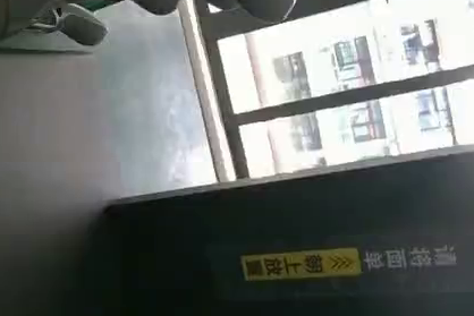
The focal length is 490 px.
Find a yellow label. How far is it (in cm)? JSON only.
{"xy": [311, 264], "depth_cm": 35.2}
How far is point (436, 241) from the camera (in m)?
0.316
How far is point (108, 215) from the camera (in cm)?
43.3
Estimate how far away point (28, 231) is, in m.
0.329
